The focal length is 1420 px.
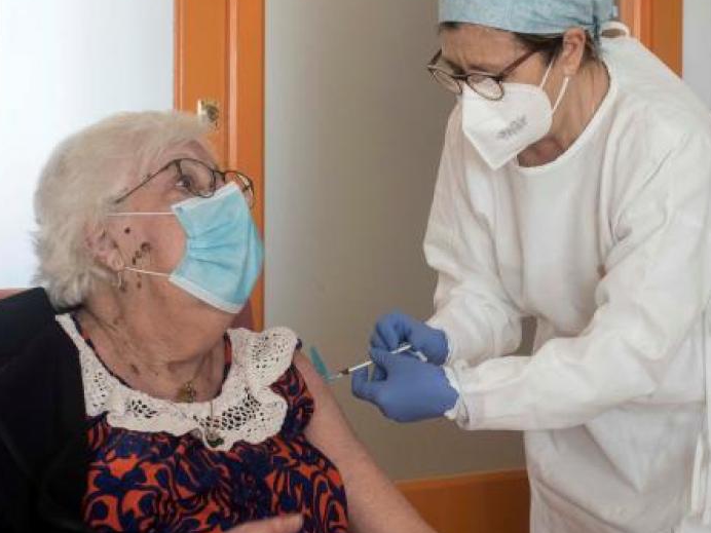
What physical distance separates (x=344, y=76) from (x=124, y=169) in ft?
3.15

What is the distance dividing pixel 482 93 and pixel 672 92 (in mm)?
264

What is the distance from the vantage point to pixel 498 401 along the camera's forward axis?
1.79 metres

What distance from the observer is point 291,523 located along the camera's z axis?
55.6 inches

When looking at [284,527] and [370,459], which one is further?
[370,459]

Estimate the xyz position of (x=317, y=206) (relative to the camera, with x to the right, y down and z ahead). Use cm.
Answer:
(-7, -11, 262)

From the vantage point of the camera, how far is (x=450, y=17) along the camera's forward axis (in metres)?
1.91

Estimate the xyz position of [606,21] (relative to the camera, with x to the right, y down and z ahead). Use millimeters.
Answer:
(342, -335, 1972)

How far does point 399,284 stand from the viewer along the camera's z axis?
8.90ft

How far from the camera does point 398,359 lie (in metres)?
1.86

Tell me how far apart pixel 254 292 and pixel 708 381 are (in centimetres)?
91

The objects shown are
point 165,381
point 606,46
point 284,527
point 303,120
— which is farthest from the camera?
point 303,120

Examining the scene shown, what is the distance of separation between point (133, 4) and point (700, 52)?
126 cm

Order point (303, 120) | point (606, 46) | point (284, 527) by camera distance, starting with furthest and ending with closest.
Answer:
point (303, 120) > point (606, 46) > point (284, 527)

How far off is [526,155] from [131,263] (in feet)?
2.03

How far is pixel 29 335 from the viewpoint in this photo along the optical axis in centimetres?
166

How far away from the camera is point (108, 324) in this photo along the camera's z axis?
5.74ft

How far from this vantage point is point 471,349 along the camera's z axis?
2.07 metres

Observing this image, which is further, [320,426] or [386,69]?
[386,69]

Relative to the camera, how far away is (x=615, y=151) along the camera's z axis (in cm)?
191

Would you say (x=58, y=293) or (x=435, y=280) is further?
(x=435, y=280)

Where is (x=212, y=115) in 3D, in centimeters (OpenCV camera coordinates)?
(-25, -27, 249)

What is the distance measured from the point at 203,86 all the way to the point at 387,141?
0.40 m
